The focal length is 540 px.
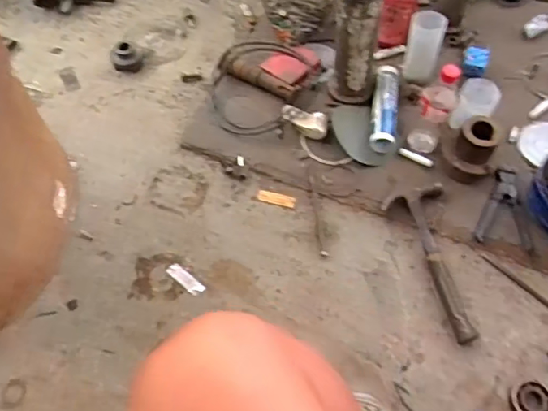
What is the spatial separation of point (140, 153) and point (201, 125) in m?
0.16

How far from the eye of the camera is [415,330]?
101.9cm

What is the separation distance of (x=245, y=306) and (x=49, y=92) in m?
0.76

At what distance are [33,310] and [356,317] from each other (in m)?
0.61

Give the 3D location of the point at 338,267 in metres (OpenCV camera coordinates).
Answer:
(0.131, 0.125, 1.083)

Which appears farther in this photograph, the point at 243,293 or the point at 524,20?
the point at 524,20

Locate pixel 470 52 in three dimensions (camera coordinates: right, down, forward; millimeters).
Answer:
(508, -396, 1388)

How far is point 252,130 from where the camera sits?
1276mm

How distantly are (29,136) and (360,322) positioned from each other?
2.282 feet

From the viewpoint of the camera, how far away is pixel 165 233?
44.41 inches

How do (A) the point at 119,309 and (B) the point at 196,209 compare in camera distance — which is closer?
(A) the point at 119,309

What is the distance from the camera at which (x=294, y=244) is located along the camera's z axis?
1110 mm

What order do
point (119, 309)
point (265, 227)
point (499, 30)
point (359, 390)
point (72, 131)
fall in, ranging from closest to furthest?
point (359, 390)
point (119, 309)
point (265, 227)
point (72, 131)
point (499, 30)

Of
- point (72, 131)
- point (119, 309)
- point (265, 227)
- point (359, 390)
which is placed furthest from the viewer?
point (72, 131)

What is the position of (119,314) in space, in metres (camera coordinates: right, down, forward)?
(-0.292, 0.207, 1.030)

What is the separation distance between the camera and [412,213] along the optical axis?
1139 millimetres

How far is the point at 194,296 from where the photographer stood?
1.05 m

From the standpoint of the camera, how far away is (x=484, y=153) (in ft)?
3.82

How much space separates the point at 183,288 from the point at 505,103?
0.94 meters

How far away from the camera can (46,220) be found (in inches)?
40.99

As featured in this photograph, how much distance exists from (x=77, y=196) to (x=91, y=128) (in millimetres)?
206

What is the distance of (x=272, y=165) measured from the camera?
4.017 ft
